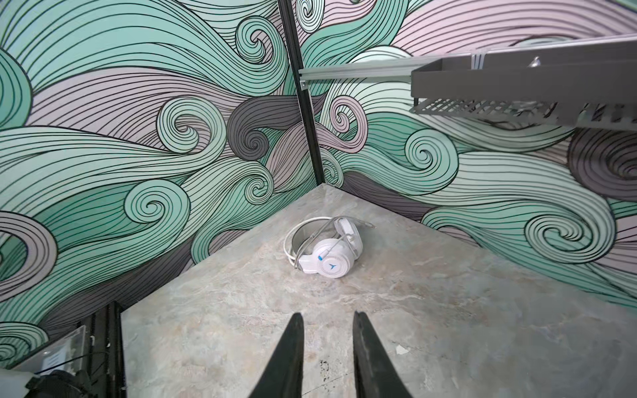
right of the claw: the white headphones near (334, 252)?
Yes

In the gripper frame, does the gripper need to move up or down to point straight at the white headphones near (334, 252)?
Down

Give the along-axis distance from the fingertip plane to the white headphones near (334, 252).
329 millimeters

